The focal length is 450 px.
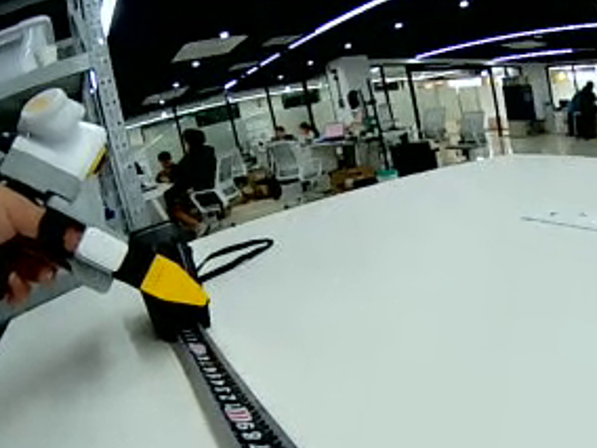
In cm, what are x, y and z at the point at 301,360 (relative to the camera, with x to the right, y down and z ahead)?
(0.2, 7.7, 24.3)

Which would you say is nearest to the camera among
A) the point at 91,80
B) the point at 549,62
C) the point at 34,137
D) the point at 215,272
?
the point at 34,137

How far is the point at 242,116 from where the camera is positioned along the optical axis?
5779 millimetres

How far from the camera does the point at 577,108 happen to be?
16.771ft

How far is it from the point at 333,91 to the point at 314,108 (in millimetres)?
346

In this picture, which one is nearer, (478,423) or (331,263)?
(478,423)

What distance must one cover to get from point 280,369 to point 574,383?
6.12 inches

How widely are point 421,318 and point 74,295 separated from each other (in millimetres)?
515

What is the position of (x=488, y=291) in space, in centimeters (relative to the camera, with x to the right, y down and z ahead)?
(12.9, 4.1, 28.0)

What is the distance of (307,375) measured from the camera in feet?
0.739

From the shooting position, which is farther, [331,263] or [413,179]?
[413,179]

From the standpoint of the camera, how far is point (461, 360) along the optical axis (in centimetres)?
20.4

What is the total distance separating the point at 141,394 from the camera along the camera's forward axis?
0.245m

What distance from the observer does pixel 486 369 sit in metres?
0.191

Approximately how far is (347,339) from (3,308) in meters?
1.042

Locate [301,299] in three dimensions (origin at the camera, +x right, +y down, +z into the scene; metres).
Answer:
(0.002, 0.058, 0.339)

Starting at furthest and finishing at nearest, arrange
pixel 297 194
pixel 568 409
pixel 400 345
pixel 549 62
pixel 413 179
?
pixel 549 62, pixel 297 194, pixel 413 179, pixel 400 345, pixel 568 409

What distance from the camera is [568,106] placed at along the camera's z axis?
204.37 inches

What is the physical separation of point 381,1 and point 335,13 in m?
0.679

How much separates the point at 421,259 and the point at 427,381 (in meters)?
0.189

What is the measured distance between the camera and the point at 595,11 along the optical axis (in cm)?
445.3

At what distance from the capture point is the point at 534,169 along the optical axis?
771mm
